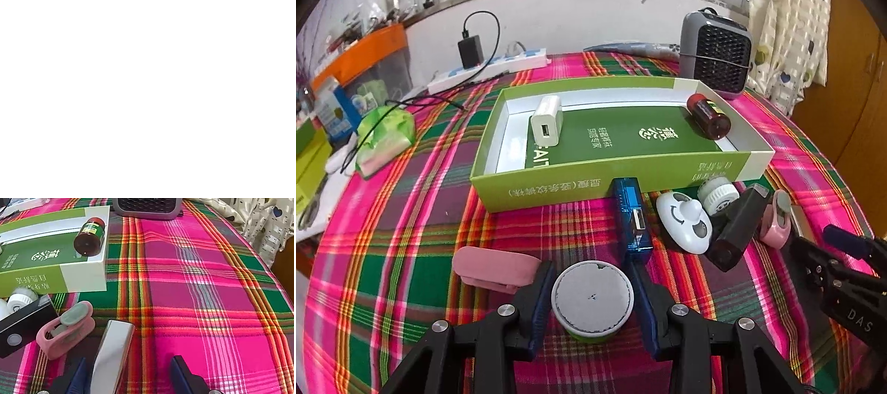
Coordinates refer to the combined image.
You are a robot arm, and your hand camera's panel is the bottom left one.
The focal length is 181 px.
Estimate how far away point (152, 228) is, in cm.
25.0
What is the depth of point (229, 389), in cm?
10.8
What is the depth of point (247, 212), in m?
0.41
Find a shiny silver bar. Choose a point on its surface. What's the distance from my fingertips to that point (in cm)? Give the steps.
Where the fingertips would meet: at (128, 364), depth ≈ 12.9 cm
Shiny silver bar: at (112, 367), depth ≈ 11.5 cm
Ahead = object depth - fingertip depth = 11.5 - 12.9 = -1.4 cm
Right of the fingertips ≈ -1.1 cm
Down from the fingertips ≈ -0.2 cm
Distance = sqrt(ahead^2 + right^2 + down^2) = sqrt((-1.4)^2 + (-1.1)^2 + (-0.2)^2) = 1.8 cm
